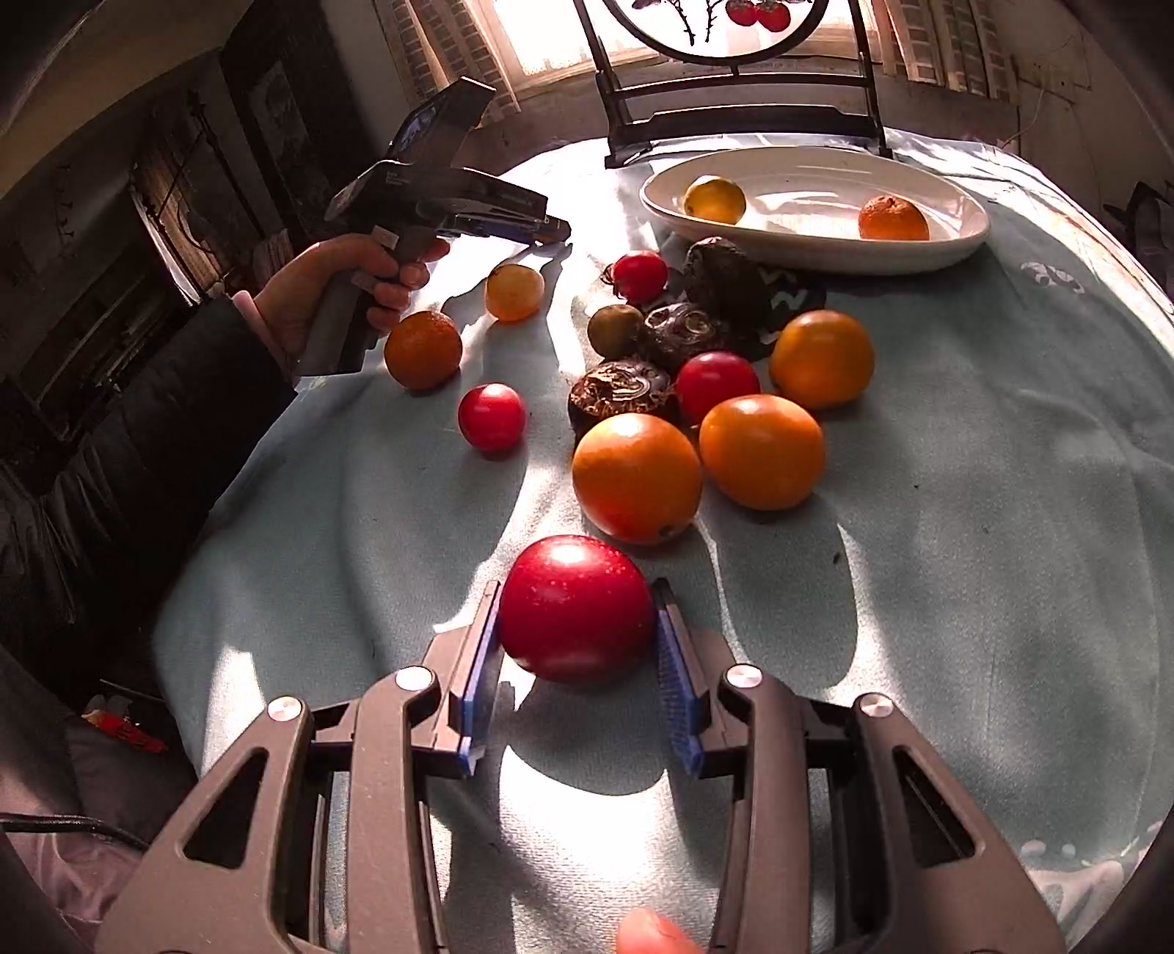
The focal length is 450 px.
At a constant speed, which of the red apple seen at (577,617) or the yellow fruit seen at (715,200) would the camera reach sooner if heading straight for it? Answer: The red apple
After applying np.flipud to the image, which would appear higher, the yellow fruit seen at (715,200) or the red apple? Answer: The red apple
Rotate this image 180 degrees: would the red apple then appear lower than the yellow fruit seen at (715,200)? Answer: No
